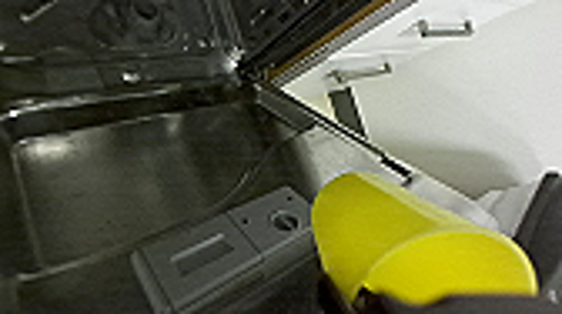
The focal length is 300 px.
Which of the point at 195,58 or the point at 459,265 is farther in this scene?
the point at 195,58

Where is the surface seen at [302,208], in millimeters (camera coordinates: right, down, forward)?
(27, 64, 377)

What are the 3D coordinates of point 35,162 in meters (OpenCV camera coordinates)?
(-0.350, 0.007, 0.432)

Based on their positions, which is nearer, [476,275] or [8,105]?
[476,275]

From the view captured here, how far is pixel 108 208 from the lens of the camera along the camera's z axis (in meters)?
0.389

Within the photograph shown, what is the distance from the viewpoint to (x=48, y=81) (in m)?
0.582

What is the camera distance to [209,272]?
288 mm

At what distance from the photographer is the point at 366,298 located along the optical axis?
10.3 cm

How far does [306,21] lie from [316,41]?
4.3 centimetres

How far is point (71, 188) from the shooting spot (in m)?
0.405

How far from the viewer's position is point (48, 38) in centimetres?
60.4

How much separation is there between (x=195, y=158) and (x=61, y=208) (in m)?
0.197

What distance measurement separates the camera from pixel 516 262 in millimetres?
127

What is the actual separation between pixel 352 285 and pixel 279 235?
0.219 meters

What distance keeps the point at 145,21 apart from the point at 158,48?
0.224 feet

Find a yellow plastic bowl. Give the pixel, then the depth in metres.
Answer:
(409, 245), 0.124 metres

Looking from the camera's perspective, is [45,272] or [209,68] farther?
[209,68]

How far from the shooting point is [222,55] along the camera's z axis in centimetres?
81.4
